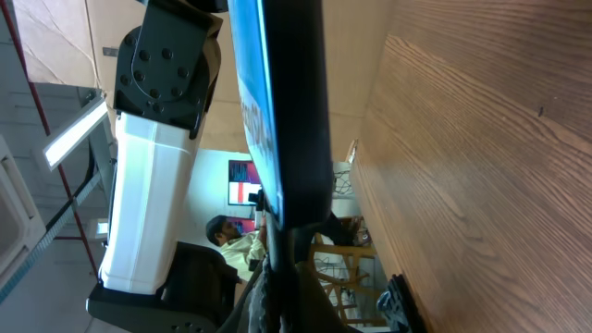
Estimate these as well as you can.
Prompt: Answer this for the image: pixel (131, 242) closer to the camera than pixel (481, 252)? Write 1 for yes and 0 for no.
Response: 1

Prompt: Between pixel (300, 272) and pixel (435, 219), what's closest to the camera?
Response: pixel (300, 272)

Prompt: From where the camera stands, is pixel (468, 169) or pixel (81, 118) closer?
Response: pixel (468, 169)

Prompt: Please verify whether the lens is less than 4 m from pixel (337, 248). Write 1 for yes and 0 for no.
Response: 1

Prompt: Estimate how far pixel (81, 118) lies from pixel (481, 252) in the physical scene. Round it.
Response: ~3.00 m

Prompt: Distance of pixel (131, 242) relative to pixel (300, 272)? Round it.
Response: ~0.24 m

